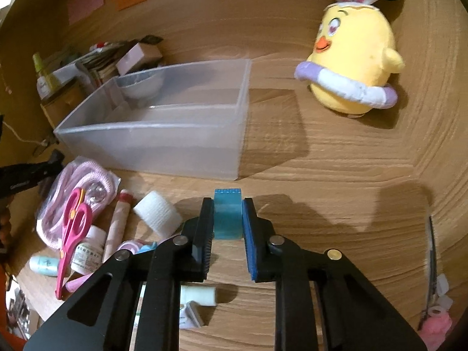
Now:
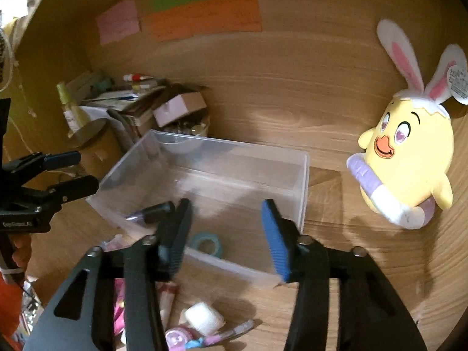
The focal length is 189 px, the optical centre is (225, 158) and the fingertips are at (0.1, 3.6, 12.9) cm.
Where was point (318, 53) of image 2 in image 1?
out of view
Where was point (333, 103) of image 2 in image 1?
[274, 33]
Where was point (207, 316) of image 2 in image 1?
[155, 201]
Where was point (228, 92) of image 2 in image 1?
[180, 40]
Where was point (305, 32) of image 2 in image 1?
out of view
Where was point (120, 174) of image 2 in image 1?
[84, 112]
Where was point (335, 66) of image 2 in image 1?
[270, 1]
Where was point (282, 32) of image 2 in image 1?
out of view
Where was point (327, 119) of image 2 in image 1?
[271, 48]
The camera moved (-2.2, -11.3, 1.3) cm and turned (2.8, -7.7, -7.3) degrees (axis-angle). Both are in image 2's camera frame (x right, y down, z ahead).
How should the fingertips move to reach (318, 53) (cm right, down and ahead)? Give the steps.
Match in image 1: out of view, so can't triangulate
Depth ≈ 22.6 cm
Right of the camera ≈ 13.9 cm
Down from the camera ≈ -15.7 cm
From the fingertips = (right, down, depth) − fingertips = (13.9, -15.7, 22.6) − (0.1, 3.6, 12.9) = (13.8, -19.3, 9.7) cm
If I closed now, would that point be between the fingertips? no
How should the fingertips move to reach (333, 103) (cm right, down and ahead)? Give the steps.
Match in image 1: (274, 33)
Lens distortion: too large to triangulate
Depth ≈ 26.8 cm
Right of the camera ≈ 17.9 cm
Down from the camera ≈ -9.0 cm
From the fingertips = (right, down, depth) − fingertips = (17.9, -9.0, 26.8) − (0.1, 3.6, 12.9) = (17.8, -12.6, 13.9) cm
If I closed now, would that point be between the fingertips? no
